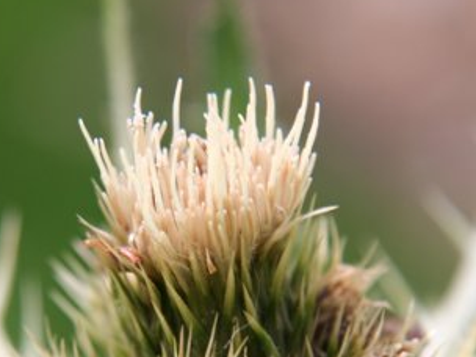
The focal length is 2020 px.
The span of the pale cream floret located at (205, 185) from edge to edge is 0.5 inches.
